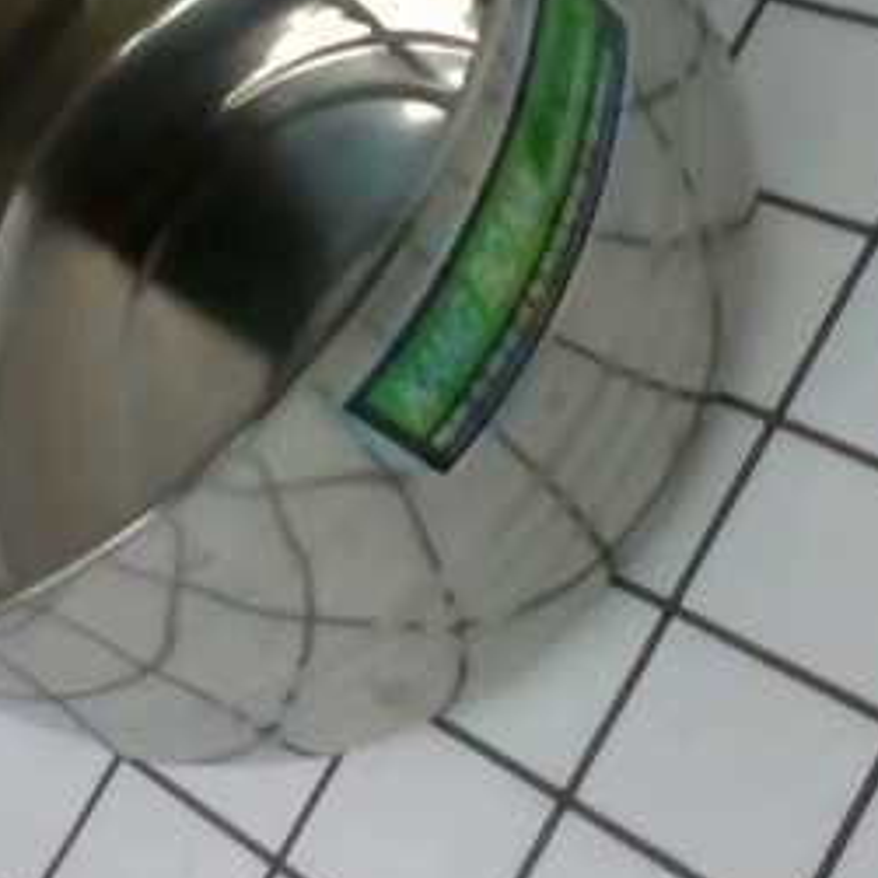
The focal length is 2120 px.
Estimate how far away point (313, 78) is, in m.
0.47
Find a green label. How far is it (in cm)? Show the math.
Position in the image: (498, 222)
Edges: (413, 448), (606, 1)
Apparent size = sqrt((606 - 413)^2 + (448 - 1)^2) = 487 px
Physical size ≈ 7.9 cm
Depth = focal length * physical size / apparent size = 2120 * 7.9 / 487 = 34.4 cm
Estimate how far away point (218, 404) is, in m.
0.47
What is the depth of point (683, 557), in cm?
40.0
